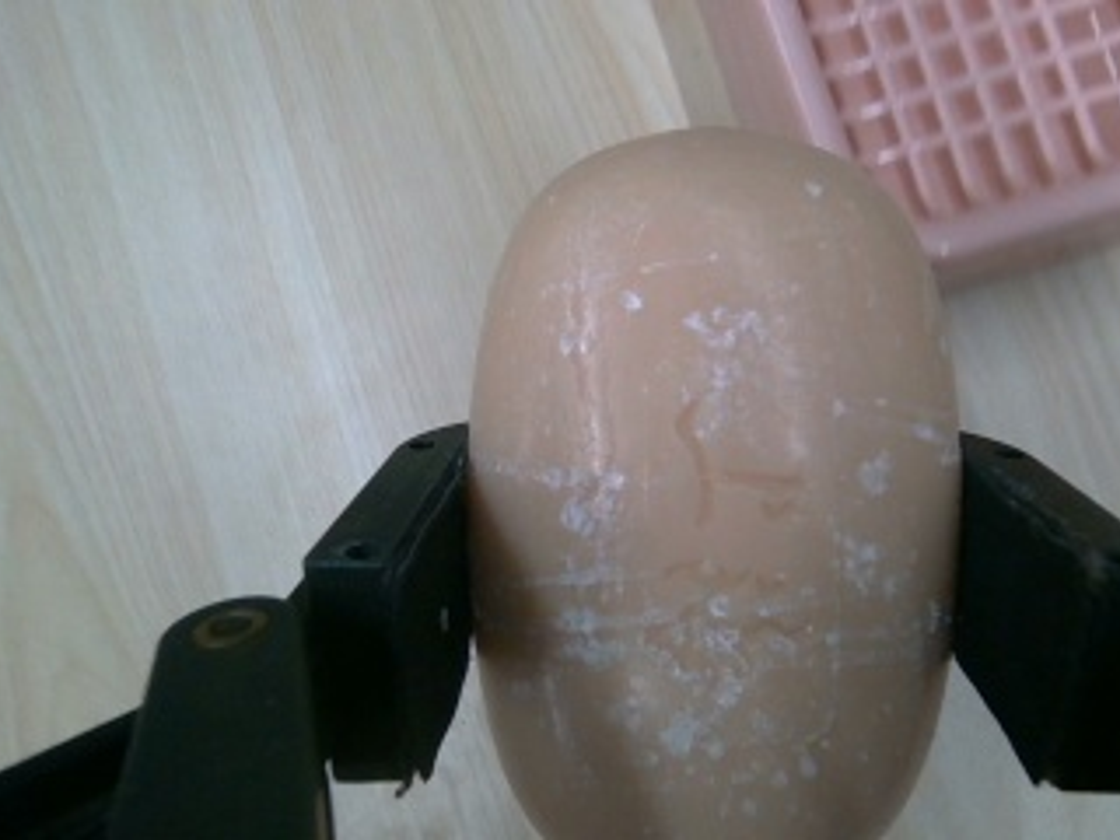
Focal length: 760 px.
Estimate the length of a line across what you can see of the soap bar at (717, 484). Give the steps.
Actual size: about 5.1 cm
Endpoints: (470, 484), (957, 484)
Size in the image = 957 - 470 = 487 px
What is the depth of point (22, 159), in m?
0.170
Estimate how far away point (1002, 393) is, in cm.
16.2
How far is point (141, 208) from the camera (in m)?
0.169
